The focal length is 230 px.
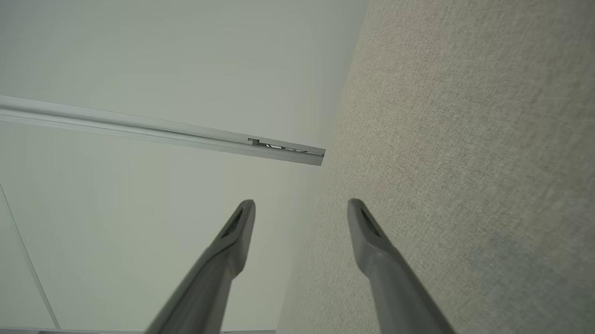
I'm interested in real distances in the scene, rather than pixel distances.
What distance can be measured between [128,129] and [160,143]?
0.286 feet

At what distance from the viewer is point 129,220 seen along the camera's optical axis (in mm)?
799

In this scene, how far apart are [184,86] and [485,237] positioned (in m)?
0.74

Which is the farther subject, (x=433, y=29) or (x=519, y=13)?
(x=433, y=29)

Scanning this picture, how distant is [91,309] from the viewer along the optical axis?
3.003ft

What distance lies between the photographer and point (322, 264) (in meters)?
0.36

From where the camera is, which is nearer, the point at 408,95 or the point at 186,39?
the point at 408,95

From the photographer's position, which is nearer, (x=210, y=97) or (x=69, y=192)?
(x=210, y=97)

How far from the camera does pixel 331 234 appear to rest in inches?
13.69

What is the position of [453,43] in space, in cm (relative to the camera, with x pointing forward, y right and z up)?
(18.3, 12.7, 11.8)

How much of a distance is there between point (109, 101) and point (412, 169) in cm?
80.7

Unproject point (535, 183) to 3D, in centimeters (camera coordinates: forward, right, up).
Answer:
(11.1, 11.9, 0.2)

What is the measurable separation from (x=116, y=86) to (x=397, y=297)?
83.6cm

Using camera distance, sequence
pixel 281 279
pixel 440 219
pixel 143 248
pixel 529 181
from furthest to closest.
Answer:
pixel 281 279 → pixel 143 248 → pixel 440 219 → pixel 529 181

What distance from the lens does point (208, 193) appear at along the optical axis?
2.590 feet

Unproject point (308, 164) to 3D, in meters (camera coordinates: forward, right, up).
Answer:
(0.768, 0.036, 0.073)

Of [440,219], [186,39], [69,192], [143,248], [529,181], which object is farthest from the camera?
[143,248]

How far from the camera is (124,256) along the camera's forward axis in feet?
2.82

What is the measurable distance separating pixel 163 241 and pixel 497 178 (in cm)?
97.2

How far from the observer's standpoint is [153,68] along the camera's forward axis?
2.027 feet

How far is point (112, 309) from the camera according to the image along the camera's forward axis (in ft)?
3.14

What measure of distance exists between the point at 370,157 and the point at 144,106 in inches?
26.87

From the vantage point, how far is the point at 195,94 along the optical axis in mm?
658
